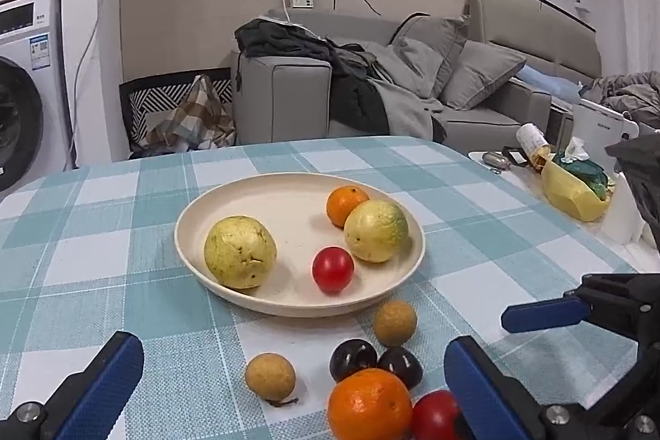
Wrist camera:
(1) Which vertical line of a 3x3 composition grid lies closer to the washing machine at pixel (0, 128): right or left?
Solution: left
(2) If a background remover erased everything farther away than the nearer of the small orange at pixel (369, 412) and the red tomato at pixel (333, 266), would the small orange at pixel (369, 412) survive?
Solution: yes
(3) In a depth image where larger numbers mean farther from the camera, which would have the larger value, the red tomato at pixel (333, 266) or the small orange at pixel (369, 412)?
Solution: the red tomato
